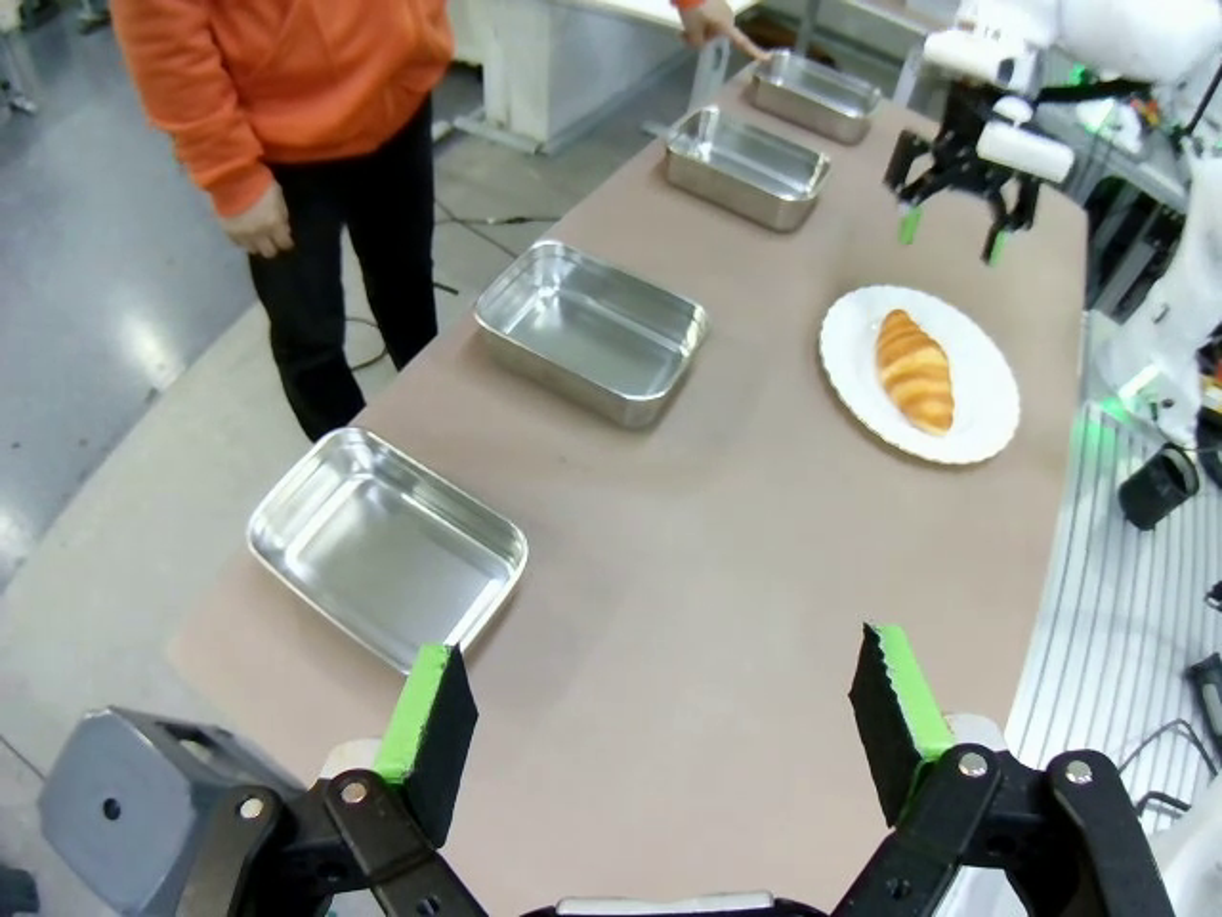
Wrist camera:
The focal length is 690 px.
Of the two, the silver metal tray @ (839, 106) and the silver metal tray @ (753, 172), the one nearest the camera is the silver metal tray @ (753, 172).
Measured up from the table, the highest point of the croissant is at 51 millimeters.
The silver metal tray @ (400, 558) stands 48 millimeters high.
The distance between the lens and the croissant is 597 millimeters.
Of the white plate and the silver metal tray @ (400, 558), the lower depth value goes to the silver metal tray.
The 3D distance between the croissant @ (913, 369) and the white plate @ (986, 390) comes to 114 millimeters.
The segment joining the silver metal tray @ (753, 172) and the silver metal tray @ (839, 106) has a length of 283 millimeters.
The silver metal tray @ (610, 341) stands 53 millimeters high.
